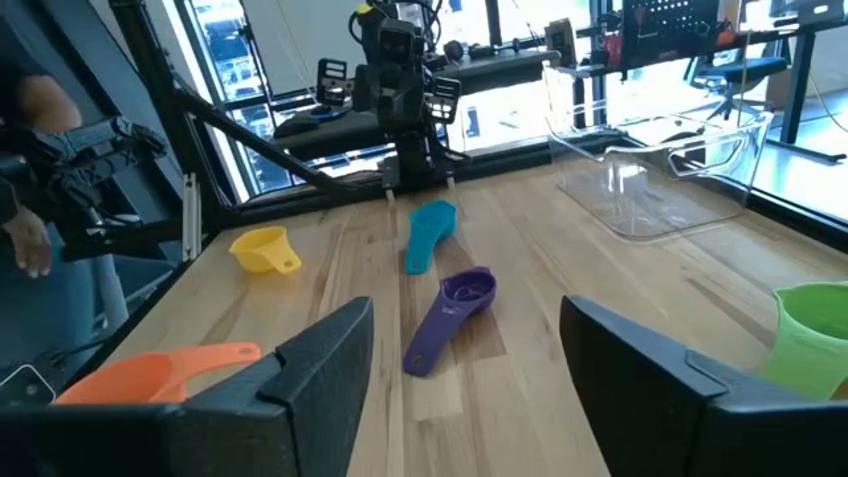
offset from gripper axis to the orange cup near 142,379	left 23 centimetres; down 16 centimetres
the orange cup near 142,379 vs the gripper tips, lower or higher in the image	lower
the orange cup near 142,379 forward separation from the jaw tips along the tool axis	17 centimetres
